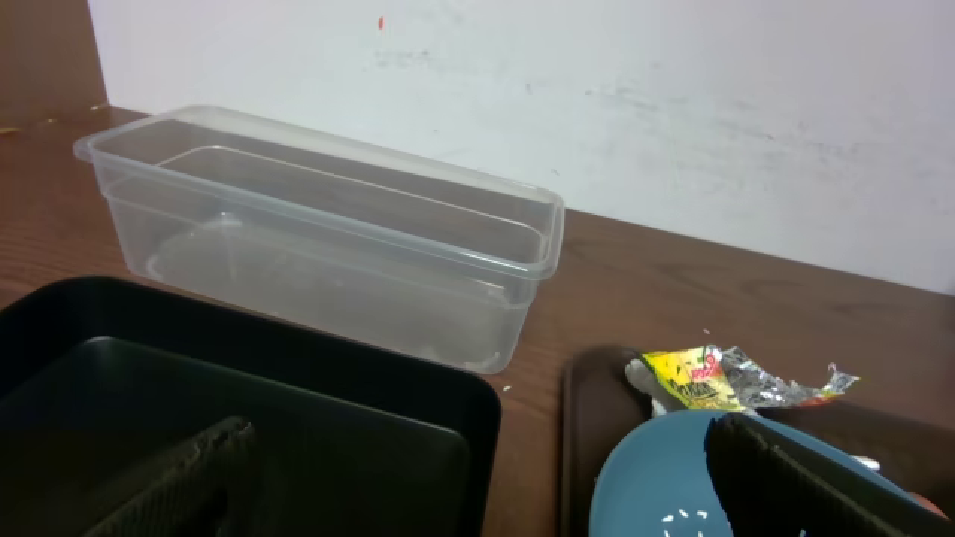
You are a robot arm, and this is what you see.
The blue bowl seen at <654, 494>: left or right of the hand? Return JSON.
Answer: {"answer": "right"}
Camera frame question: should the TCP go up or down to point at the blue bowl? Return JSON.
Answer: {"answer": "down"}
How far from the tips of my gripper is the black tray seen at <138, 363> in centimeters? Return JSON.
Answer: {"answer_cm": 28.3}
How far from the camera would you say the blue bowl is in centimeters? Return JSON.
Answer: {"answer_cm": 25.0}
